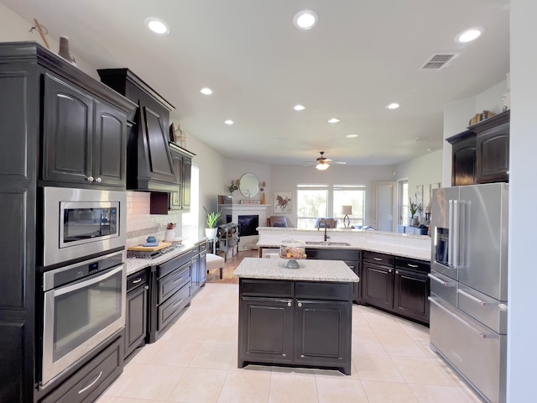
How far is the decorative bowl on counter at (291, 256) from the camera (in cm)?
260.0
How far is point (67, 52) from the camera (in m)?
1.800
